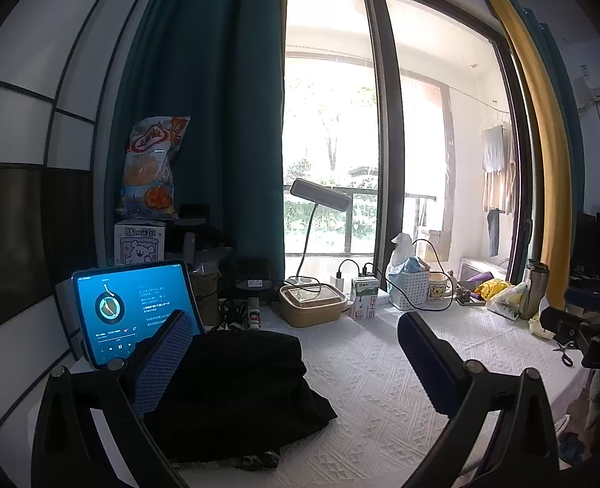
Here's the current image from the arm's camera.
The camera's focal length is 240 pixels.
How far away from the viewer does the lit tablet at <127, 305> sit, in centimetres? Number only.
34.8
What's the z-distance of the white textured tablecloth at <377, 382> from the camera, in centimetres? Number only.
37.1
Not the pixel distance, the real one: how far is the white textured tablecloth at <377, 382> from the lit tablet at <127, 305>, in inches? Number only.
18.4
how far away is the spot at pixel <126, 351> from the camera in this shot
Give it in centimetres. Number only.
32.6
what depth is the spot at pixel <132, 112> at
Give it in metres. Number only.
0.534
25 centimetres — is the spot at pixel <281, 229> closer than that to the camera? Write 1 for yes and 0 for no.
0
